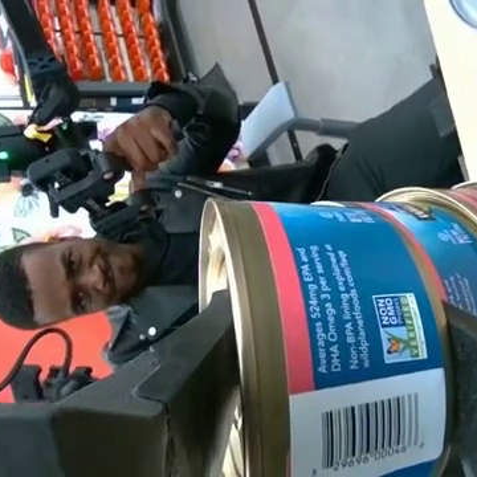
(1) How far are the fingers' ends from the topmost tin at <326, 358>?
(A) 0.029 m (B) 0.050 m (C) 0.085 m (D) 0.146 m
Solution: A
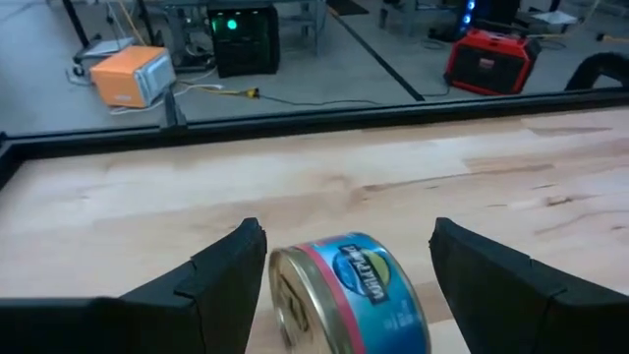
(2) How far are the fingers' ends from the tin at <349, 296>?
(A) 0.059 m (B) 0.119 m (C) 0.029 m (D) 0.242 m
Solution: C
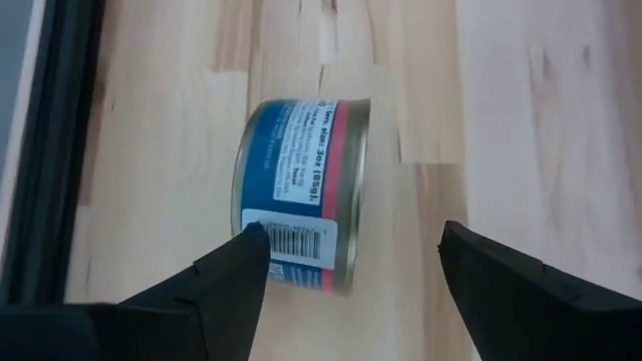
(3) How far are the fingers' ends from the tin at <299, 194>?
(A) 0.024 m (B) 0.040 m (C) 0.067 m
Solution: A
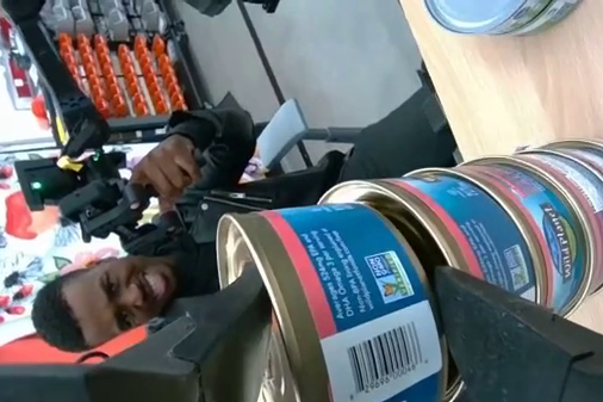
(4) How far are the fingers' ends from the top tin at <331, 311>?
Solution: 0.023 m
